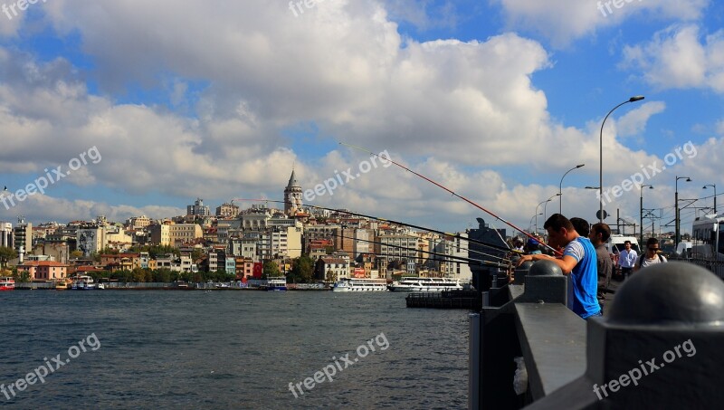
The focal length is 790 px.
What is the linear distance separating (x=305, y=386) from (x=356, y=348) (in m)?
9.72

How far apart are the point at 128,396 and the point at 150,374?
3778mm

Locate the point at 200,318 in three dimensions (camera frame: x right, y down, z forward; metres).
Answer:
(-10.28, 7.20, 50.22)

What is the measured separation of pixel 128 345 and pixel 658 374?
33634mm

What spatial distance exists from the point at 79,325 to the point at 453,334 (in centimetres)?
2236

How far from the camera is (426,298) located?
2581 inches

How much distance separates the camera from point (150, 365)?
26.4 metres

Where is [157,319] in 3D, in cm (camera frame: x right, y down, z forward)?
(-1304, 728, 5044)

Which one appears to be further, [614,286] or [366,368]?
[366,368]

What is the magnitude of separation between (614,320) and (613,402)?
0.14m

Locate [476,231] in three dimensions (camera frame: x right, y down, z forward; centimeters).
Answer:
(788, 181, 5434)

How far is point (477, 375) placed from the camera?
421 centimetres

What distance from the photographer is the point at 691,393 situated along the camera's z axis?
127 cm

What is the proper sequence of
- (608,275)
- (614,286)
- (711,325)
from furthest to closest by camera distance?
1. (614,286)
2. (608,275)
3. (711,325)

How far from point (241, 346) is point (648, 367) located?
31751 millimetres

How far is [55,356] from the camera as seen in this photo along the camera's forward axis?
2953 centimetres

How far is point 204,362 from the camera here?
2700 centimetres

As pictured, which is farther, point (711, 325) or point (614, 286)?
point (614, 286)

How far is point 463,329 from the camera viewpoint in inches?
1537

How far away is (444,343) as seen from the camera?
31.8m

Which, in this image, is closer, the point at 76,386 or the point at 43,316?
the point at 76,386

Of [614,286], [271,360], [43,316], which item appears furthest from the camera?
[43,316]

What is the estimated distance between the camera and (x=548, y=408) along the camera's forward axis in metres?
1.38
